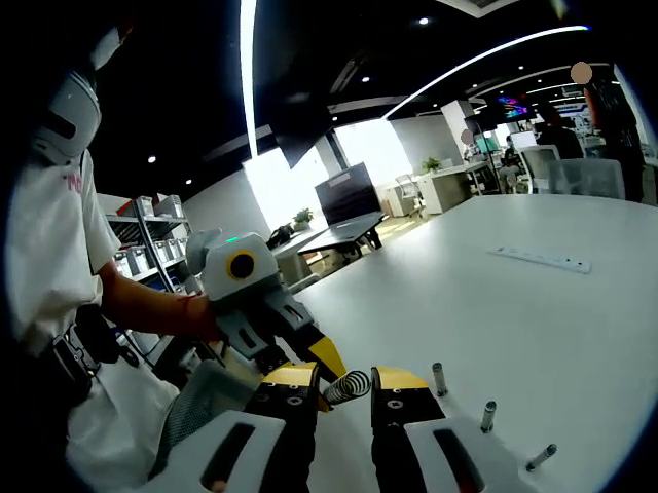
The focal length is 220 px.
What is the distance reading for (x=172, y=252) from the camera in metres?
1.87

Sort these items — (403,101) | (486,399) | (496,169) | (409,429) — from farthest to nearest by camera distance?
(403,101) > (496,169) > (486,399) > (409,429)

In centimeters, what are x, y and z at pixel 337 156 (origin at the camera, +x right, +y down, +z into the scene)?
(-0.6, -50.6, 95.9)

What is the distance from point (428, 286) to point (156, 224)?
2709 mm

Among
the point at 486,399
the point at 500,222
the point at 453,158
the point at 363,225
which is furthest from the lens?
the point at 453,158

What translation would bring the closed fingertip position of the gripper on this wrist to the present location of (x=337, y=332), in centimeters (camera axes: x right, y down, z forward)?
(-0.7, 9.1, 33.2)

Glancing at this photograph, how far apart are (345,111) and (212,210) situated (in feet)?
11.85

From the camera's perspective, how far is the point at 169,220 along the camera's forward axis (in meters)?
2.02

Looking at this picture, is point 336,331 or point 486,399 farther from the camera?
point 336,331

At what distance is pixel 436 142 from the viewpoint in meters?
4.90

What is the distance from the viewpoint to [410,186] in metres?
4.31

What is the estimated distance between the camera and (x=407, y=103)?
450.6 centimetres

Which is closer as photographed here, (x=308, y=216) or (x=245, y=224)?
(x=308, y=216)

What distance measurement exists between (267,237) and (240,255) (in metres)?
4.18

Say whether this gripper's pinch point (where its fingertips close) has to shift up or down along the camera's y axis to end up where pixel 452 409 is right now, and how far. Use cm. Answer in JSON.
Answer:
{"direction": "down", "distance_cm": 11.5}

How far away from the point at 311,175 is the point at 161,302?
14.543 ft

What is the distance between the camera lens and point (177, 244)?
206.3cm

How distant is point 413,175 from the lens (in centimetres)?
480.4

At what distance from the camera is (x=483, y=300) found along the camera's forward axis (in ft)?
1.11

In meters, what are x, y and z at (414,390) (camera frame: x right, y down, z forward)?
(0.033, 0.056, 0.079)

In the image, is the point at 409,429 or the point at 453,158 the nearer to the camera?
the point at 409,429

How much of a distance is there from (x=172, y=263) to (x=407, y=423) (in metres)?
2.51

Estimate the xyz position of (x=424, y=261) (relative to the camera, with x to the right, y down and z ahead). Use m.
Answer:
(0.245, -0.002, 0.595)

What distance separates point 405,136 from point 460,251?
5.39 meters

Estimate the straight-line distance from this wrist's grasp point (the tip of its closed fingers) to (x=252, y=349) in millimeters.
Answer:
77

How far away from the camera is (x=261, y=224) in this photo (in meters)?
4.05

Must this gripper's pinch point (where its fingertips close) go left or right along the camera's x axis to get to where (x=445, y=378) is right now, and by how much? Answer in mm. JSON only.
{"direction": "right", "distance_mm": 140}
